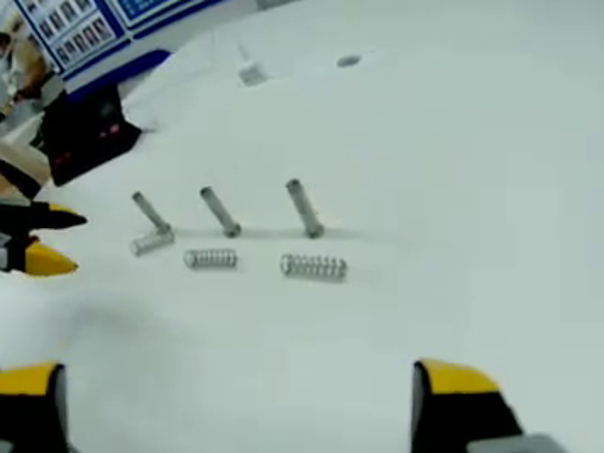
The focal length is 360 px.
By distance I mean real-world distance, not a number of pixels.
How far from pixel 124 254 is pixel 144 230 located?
3.9 cm

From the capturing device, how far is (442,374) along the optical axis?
0.10 metres

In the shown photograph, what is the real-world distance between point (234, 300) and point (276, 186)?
135 mm

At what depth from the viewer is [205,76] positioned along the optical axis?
0.72 metres

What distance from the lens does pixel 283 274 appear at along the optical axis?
0.947ft

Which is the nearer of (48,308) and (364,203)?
(364,203)

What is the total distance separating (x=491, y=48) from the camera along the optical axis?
1.345 feet

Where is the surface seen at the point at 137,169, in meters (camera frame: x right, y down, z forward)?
(-0.262, -0.090, 0.523)

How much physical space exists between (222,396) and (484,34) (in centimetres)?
57.7

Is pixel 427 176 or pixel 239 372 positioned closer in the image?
pixel 239 372

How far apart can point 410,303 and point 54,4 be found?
11.893 ft

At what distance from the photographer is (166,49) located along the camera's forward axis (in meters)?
2.49

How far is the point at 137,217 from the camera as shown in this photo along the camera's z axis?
42.2cm

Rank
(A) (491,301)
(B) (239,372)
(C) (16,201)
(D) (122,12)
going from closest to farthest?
(A) (491,301)
(B) (239,372)
(C) (16,201)
(D) (122,12)

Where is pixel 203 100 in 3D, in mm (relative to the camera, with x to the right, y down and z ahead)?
(-180, -237, 619)

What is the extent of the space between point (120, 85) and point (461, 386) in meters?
3.60

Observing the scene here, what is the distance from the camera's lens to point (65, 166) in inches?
24.04

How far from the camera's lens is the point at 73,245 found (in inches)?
17.21

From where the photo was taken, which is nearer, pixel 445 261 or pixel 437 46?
pixel 445 261

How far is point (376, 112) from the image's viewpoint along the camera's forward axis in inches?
15.67

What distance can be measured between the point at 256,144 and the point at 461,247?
0.941ft

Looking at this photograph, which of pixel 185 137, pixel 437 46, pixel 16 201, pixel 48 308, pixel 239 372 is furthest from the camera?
pixel 185 137

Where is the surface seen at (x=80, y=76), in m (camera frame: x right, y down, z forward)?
(-2.222, -1.531, 2.879)
